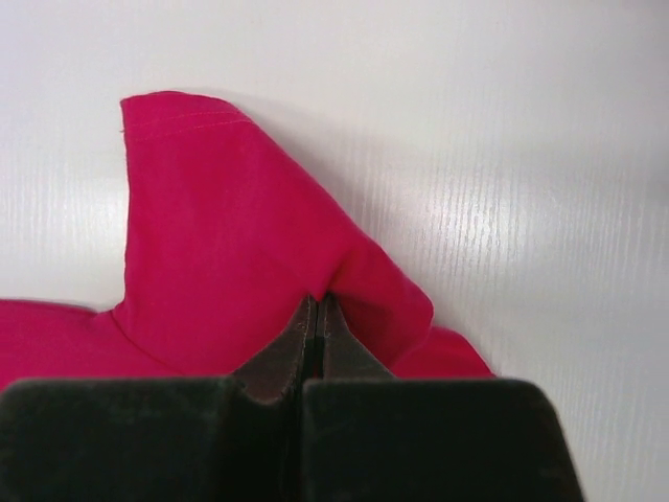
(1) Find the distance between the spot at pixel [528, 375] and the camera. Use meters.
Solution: 0.204 meters.
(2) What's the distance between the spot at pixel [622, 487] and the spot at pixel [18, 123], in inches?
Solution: 14.3 inches.
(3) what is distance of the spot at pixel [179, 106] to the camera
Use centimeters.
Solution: 19.6 centimeters.
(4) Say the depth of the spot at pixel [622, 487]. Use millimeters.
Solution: 206 millimeters.
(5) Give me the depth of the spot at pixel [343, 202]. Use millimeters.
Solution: 203 millimeters.
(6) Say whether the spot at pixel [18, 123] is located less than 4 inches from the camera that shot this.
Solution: No.
